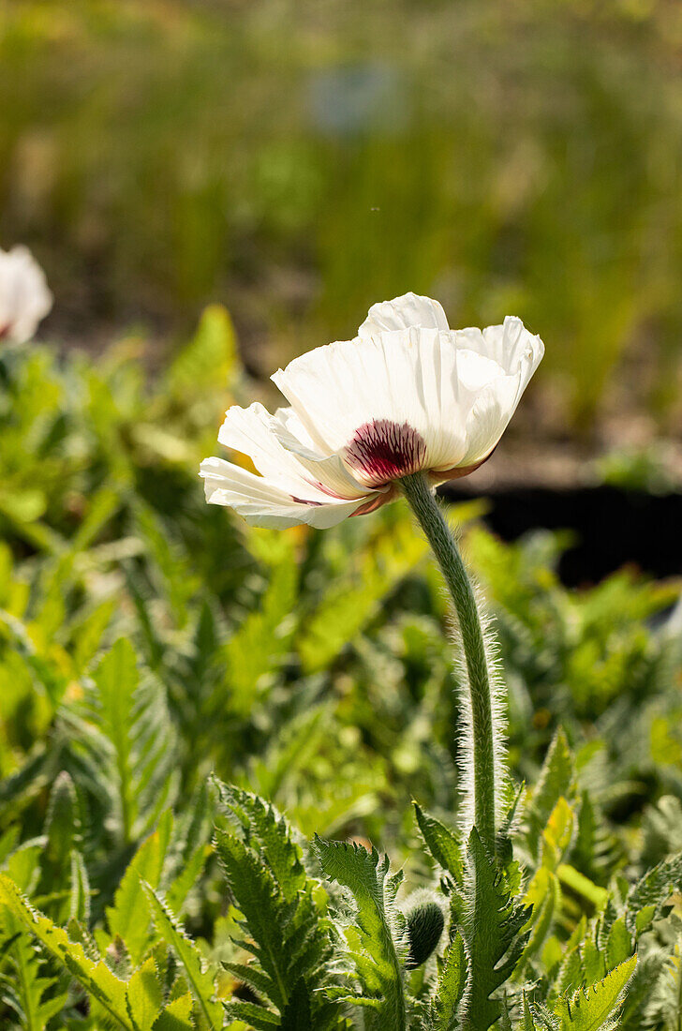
**How much is the distance from the serrated green leaf at (133, 893) to the poppy plant at (382, 455), in centimeters? Roughly is fine. Reply in plain English.**
That's roughly 24 cm.

**In terms of distance to the camera, which is greater: the serrated green leaf at (133, 893) or the poppy plant at (382, 455)? Reply in plain English.**
The serrated green leaf is deeper.

**What's the depth of the white petal at (381, 391) in this frame, in centimeters? Roughly is fine. Reply in plain English.**
Approximately 53 cm.

